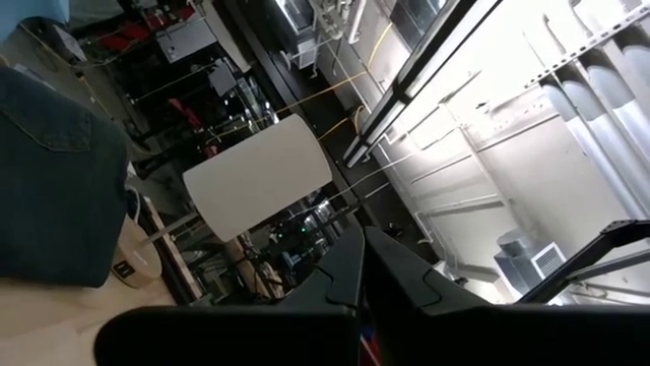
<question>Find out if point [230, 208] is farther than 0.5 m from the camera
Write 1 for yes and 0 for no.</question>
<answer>1</answer>
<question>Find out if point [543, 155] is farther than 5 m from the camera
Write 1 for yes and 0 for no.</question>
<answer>0</answer>
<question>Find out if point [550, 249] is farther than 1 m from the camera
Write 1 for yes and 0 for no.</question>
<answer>1</answer>
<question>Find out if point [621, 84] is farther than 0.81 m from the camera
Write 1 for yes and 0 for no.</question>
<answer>1</answer>
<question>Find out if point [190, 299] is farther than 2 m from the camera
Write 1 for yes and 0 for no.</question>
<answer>0</answer>
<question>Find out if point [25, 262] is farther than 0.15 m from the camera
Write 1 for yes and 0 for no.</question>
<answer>1</answer>
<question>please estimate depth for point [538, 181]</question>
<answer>The camera is 2.75 m from point [538, 181].</answer>
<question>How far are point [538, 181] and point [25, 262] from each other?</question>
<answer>Around 3.19 m.</answer>
